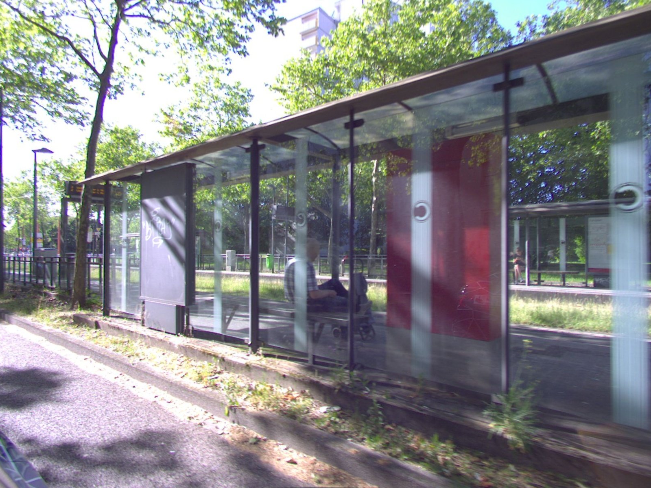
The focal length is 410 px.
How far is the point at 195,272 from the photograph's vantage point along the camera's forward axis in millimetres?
5423

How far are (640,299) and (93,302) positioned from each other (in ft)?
31.2

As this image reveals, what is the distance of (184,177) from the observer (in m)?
5.26

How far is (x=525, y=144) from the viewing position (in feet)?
8.90

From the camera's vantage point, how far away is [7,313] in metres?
8.85

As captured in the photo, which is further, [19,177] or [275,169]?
[19,177]

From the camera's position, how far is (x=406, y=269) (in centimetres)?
340

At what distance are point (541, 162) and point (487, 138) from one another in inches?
1055

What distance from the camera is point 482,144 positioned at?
118 inches

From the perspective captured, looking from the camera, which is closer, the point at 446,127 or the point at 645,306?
the point at 645,306

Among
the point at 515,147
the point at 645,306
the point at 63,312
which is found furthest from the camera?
the point at 63,312

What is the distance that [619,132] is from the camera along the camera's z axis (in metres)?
2.31

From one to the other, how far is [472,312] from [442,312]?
62cm

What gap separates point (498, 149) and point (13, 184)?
227 feet

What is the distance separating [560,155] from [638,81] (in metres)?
22.7

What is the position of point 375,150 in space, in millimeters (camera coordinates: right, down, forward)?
(644, -1170, 5224)

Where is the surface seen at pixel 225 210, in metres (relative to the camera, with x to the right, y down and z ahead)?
(-1.22, -0.40, 4.95)

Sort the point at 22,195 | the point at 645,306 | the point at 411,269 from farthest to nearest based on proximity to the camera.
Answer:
the point at 22,195, the point at 411,269, the point at 645,306

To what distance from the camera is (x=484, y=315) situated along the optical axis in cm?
843

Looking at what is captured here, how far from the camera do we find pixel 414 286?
3328 millimetres

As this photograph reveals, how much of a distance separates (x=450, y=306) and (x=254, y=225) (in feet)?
20.9

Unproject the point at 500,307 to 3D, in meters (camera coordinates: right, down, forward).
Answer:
(3.89, 1.37, 9.08)

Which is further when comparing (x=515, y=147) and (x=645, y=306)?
(x=515, y=147)
